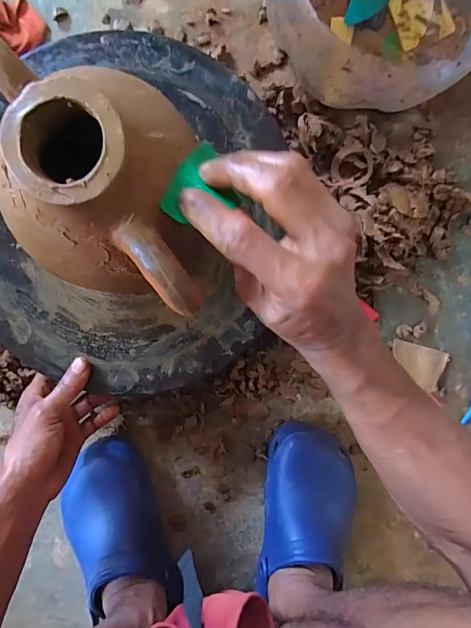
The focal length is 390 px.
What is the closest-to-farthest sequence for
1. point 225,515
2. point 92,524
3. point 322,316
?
point 322,316 → point 92,524 → point 225,515

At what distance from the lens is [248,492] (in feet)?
1.653

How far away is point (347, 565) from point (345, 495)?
0.150 meters

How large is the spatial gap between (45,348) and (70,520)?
0.215 metres

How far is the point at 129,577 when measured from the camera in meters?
0.412

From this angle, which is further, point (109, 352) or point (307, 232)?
point (109, 352)

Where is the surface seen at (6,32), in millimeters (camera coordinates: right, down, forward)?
(-257, -316, 430)

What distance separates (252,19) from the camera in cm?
46.1

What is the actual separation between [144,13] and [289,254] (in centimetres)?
41.1

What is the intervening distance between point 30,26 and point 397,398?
0.536m

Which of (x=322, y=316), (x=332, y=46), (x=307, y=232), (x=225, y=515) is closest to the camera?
(x=307, y=232)

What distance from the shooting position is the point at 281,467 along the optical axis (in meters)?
0.459

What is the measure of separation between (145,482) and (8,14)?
55.6cm

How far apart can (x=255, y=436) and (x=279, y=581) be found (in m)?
0.159

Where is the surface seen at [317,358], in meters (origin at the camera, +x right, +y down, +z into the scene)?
(0.059, 0.032, 0.282)

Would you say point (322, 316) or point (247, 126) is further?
point (247, 126)

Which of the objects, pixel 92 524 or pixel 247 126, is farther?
pixel 92 524

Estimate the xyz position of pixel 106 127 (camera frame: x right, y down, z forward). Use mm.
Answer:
(-63, -91, 188)

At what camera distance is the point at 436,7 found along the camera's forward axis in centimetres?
45.2

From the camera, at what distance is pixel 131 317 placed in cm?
38.4

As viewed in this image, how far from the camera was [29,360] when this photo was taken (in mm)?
380

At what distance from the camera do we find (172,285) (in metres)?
0.215

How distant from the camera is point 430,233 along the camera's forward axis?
485 mm
